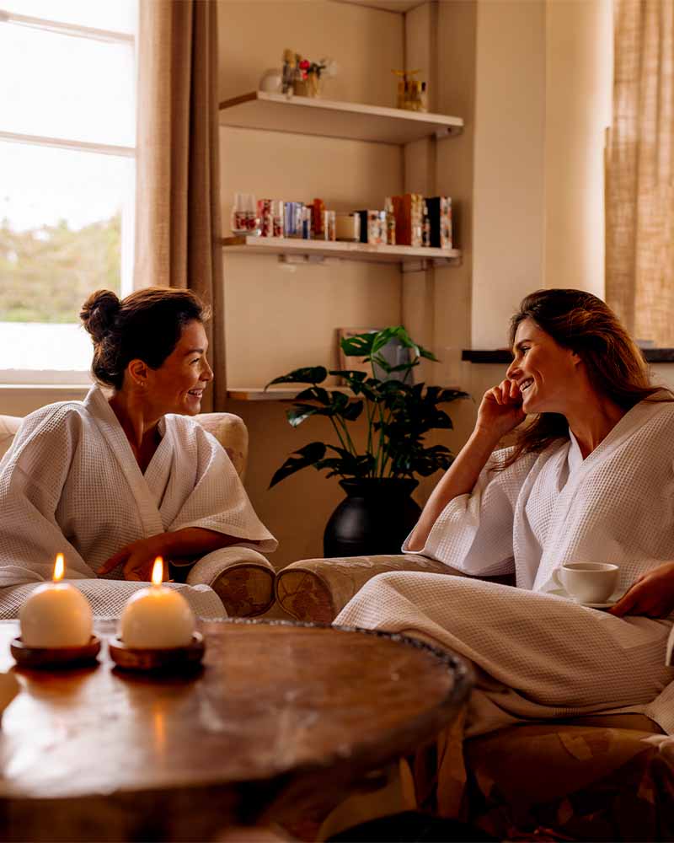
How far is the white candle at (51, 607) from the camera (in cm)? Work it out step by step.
Opposite edges: (58, 554), (58, 649)
Physical span ≈ 12.0 cm
Apparent span = 649 - 554 = 95 px
Focal length ≈ 1090 px
Depth = focal length × physical span / apparent span = 1090 × 12.0 / 95 = 137.7 cm
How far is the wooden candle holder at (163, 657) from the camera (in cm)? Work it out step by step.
Opposite edges: (109, 657), (205, 650)
Physical span ≈ 11.7 cm
Apparent span = √((205 - 109)² + (657 - 650)²) = 96 px
Depth = focal length × physical span / apparent span = 1090 × 11.7 / 96 = 132.8 cm
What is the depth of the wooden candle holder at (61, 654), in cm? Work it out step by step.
Opposite edges: (10, 653), (100, 651)
Physical span ≈ 11.3 cm
Apparent span = √((100 - 10)² + (653 - 651)²) = 90 px
Depth = focal length × physical span / apparent span = 1090 × 11.3 / 90 = 136.9 cm
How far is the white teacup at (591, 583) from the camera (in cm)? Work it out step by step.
Opposite edges: (556, 581), (619, 581)
Physical span ≈ 10.8 cm
Apparent span = 619 - 556 = 63 px
Depth = focal length × physical span / apparent span = 1090 × 10.8 / 63 = 186.9 cm
